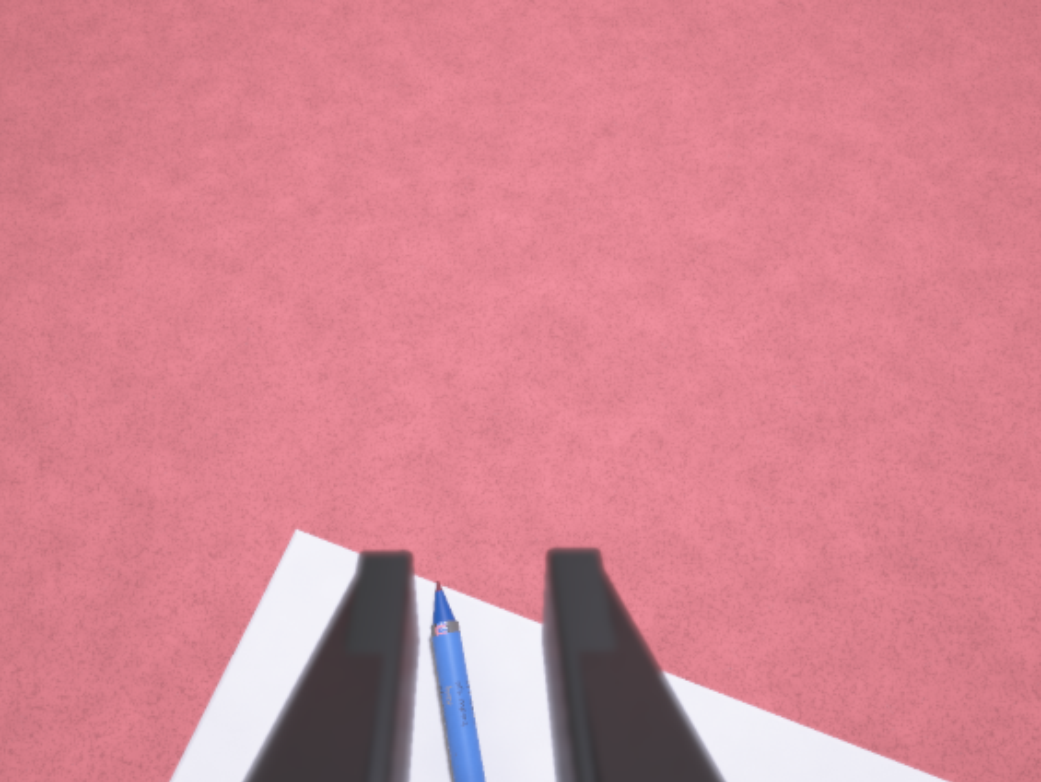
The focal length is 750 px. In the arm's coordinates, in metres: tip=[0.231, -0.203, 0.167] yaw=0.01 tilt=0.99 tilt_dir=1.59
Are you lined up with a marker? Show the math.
Marker: pixel (465, 747)
Where the gripper would land if lowered vertically: (483, 713)
Gap right in the image ≈ -0.007 m
Gap up in the image ≈ -0.012 m
Image right, in the arm's axes = (cos(yaw), sin(yaw)) = (cos(0.01), sin(0.01)) = (1.000, 0.010)
Image up, in the arm's axes = (-sin(yaw), cos(yaw)) = (-0.010, 1.000)
Move = gap right * image right + gap up * image up = -0.007 * (1.000, 0.010) + (-0.012) * (-0.010, 1.000) = (-0.007, -0.012) m
Goal = tip + move = (0.231, -0.203) + (-0.007, -0.012) = (0.224, -0.215) m
Distance to move = sqrt((-0.007)^2 + (-0.012)^2) = 0.014 m
Lined up (within 0.02 m)? 0.014 < 0.02, so yes
